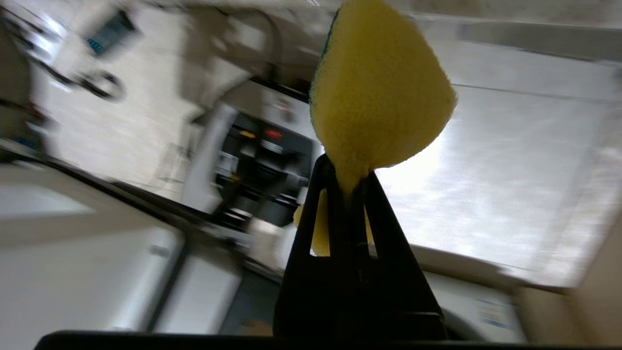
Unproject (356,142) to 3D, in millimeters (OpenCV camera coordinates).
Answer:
(14, -11, 102)

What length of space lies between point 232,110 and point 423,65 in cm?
89.2

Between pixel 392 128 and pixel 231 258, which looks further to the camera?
pixel 231 258

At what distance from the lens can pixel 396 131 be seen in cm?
10.8

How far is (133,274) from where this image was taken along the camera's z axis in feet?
1.04

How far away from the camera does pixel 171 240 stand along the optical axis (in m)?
0.34

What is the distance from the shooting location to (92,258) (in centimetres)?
26.0

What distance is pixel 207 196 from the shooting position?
1051 mm

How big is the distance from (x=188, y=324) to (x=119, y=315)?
0.07 meters

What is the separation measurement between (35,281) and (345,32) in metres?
0.27

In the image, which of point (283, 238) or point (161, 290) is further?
point (283, 238)

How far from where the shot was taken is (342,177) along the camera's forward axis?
0.342 feet

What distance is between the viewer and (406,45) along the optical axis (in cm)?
10.6

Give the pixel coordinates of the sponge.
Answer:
(379,92)

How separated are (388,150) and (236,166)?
0.93 meters

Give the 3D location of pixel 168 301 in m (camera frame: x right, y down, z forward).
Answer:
(-0.154, 0.134, 0.331)

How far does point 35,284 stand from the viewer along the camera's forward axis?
0.739 feet

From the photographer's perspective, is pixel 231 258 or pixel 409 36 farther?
pixel 231 258
